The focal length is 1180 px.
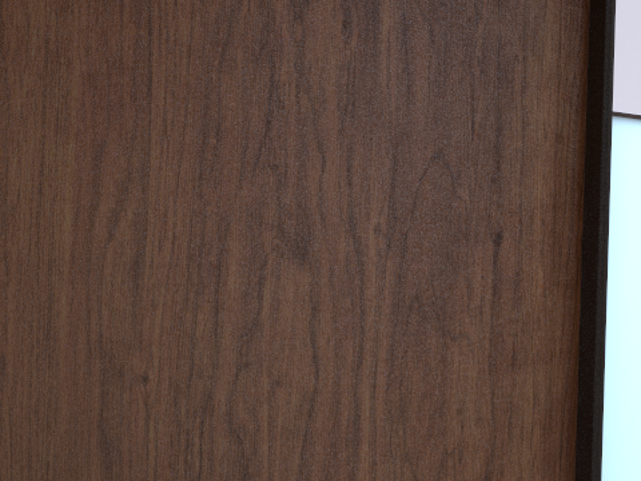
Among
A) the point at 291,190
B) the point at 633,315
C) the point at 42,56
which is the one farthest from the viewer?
the point at 633,315

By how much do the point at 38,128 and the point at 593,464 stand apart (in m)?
1.45

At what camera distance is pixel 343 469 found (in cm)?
216

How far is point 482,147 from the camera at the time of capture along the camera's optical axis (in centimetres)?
236

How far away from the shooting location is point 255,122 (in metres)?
1.99

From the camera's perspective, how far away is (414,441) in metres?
2.28

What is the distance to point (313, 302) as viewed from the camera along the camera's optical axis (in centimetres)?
210

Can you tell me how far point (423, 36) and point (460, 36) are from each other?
0.10 m

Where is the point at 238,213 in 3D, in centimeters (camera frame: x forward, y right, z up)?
(198, -13, 5)

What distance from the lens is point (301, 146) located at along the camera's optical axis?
6.75 ft

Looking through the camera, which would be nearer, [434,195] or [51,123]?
[51,123]

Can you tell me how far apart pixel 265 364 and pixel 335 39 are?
58 centimetres

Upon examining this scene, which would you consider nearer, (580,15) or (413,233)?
(413,233)

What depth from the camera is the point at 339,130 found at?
211 centimetres

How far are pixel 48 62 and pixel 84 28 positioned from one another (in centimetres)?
8

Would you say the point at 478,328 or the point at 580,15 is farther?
the point at 580,15

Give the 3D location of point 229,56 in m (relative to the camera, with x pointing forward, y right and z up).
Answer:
(1.95, -0.15, 0.30)

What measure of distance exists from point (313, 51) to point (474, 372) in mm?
745

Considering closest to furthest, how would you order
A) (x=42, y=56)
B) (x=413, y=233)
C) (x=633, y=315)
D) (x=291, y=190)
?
(x=42, y=56), (x=291, y=190), (x=413, y=233), (x=633, y=315)

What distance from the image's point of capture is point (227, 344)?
1.98 m

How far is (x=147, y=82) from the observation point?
1854mm

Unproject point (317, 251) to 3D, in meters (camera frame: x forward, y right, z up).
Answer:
(2.09, 0.00, -0.02)

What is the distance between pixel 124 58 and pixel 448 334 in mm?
871
